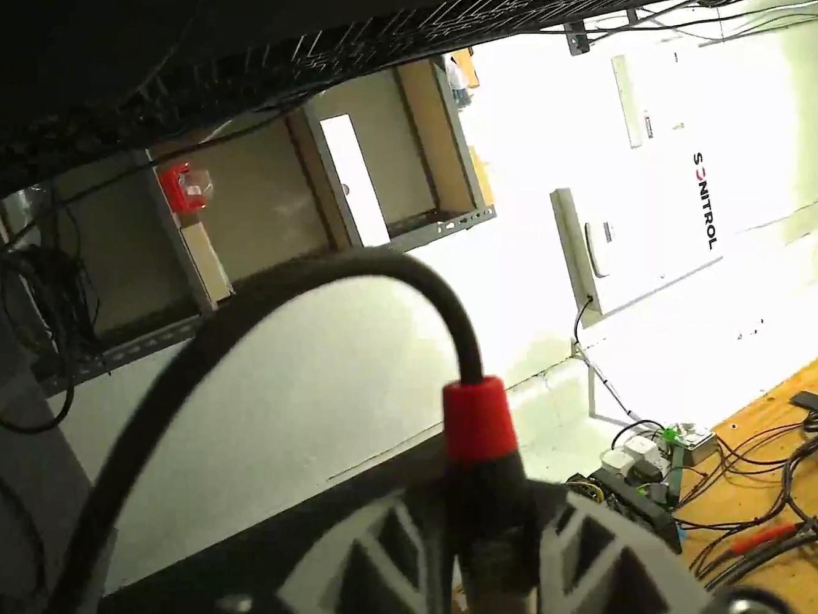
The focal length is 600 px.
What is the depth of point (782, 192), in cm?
246.9
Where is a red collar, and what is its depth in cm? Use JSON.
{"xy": [476, 425], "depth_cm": 11.2}
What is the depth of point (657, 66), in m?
2.04
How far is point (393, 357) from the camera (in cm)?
187.9
